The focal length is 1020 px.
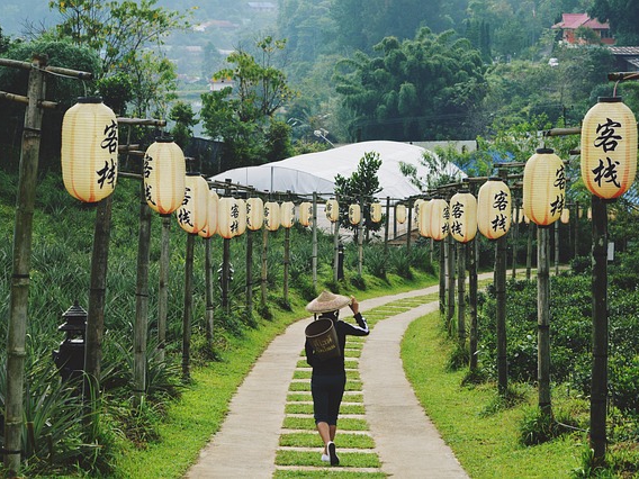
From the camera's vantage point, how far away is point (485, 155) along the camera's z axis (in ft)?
151

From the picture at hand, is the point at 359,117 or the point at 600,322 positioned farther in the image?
the point at 359,117

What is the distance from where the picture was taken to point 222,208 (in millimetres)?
19191

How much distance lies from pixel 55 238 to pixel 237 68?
29.9 m

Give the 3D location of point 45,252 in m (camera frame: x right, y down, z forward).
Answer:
(-5.81, 0.27, 21.49)

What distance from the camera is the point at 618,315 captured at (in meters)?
19.6

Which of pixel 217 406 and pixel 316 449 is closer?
pixel 316 449

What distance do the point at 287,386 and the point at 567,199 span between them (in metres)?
28.7

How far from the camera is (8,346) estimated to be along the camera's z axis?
8.53 metres

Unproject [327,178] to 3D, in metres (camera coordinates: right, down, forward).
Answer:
(0.40, -2.89, 47.82)

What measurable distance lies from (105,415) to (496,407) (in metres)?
5.26

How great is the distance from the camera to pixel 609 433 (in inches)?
410

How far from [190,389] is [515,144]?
97.7 feet

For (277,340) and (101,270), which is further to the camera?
(277,340)

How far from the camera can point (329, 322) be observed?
1072 centimetres

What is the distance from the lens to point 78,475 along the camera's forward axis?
29.3ft

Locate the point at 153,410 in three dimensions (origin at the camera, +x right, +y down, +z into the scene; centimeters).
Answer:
(-201, 207, 1226)

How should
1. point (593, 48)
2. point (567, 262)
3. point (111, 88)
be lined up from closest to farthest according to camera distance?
point (111, 88), point (567, 262), point (593, 48)

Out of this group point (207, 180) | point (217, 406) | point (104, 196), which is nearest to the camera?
point (104, 196)

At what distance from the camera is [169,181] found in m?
12.5

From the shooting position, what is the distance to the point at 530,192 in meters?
12.1

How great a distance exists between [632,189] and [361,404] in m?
19.3

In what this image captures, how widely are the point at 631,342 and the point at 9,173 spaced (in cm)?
2404
